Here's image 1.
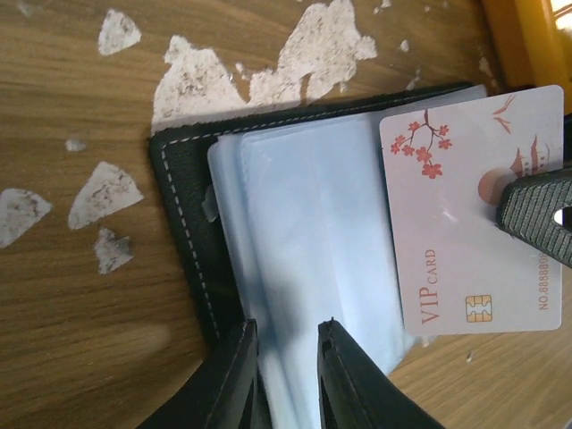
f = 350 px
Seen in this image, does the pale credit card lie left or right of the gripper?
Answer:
right
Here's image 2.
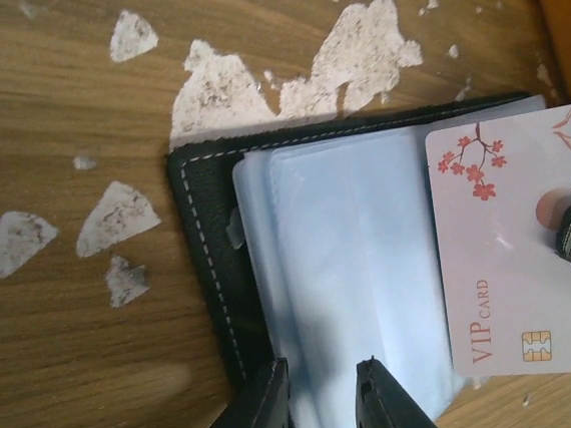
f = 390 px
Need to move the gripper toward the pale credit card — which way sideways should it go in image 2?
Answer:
right
